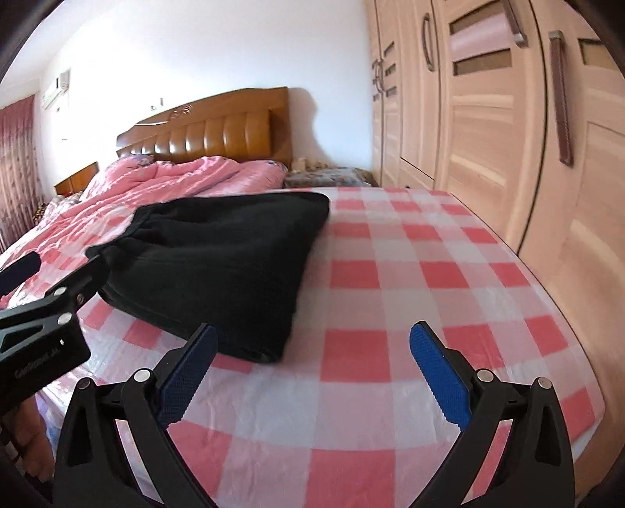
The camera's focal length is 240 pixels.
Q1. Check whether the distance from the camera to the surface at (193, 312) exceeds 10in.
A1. no

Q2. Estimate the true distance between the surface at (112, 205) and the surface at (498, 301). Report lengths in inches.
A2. 47.0in

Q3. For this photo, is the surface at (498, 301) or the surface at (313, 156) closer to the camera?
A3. the surface at (498, 301)

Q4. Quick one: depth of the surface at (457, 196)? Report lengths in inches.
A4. 19.4in

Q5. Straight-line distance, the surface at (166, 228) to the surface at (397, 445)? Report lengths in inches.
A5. 13.5in

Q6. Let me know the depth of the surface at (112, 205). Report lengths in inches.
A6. 28.3in

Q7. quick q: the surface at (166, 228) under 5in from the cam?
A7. no

